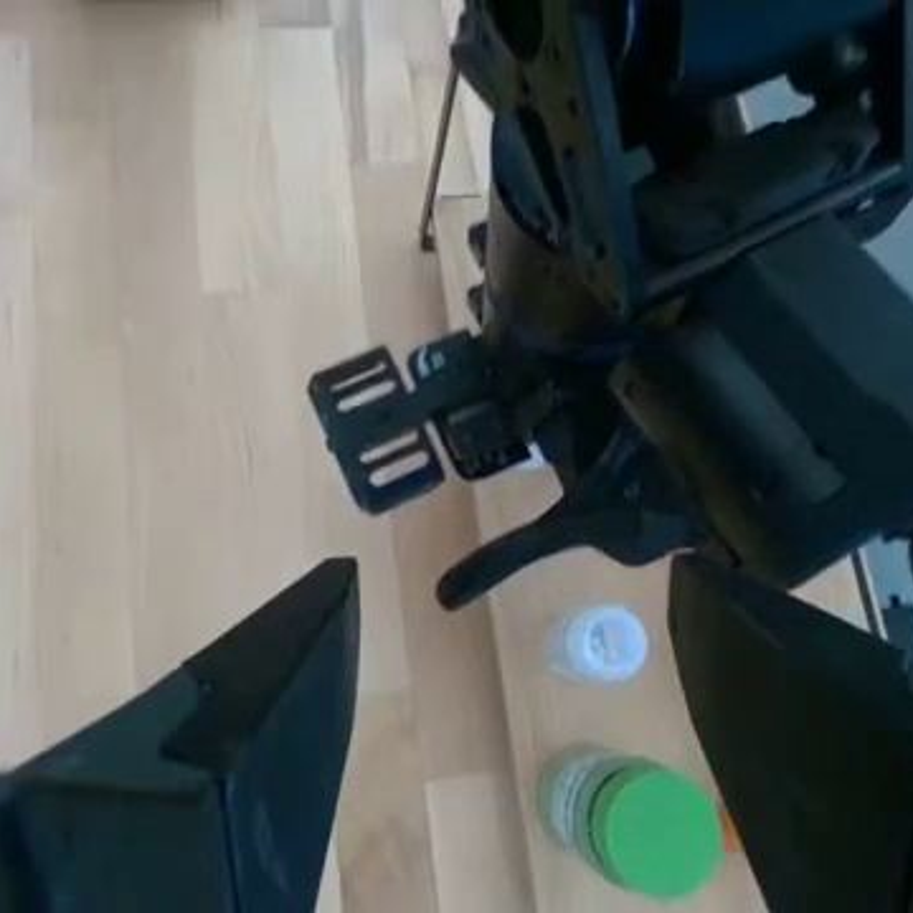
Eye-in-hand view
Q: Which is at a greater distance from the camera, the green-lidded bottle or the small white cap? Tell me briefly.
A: The small white cap.
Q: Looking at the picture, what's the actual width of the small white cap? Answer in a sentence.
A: It measures about 4.1 cm.
